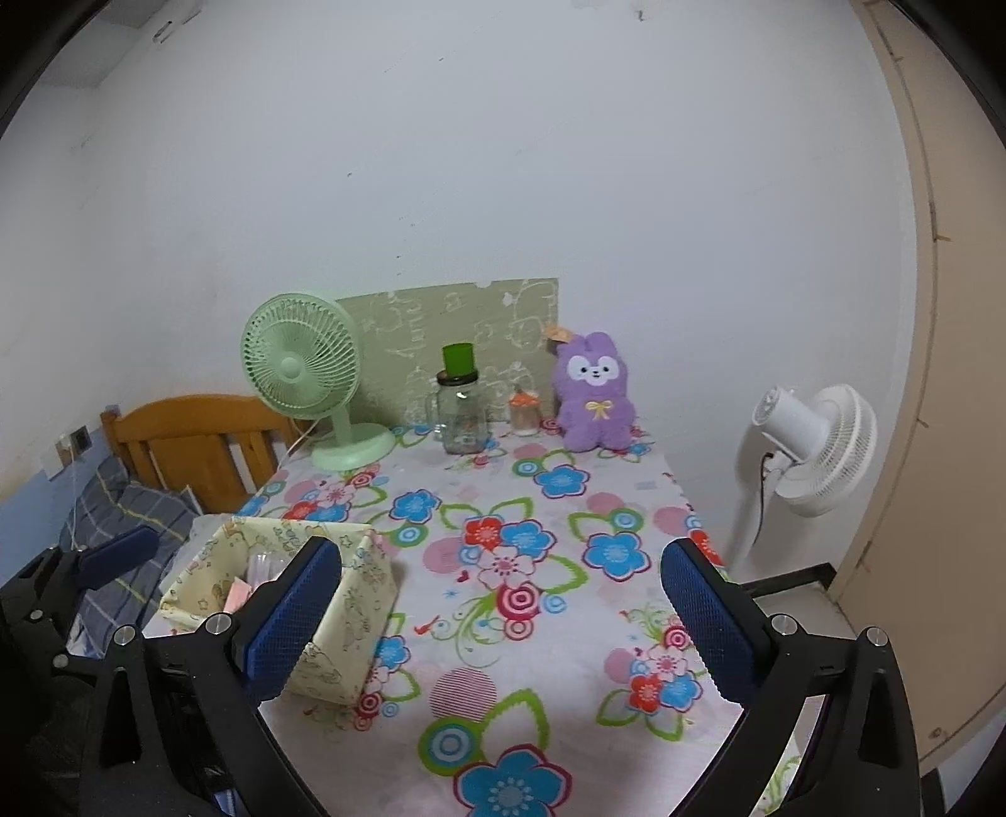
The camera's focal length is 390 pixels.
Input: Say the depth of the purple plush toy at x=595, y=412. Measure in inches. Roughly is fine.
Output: 25 inches
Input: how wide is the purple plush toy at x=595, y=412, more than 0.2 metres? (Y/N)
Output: N
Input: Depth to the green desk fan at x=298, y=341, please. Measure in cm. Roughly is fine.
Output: 51 centimetres
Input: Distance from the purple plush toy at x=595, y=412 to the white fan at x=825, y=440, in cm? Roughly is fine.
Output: 48 centimetres
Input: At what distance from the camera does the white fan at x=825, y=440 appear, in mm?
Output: 550 millimetres
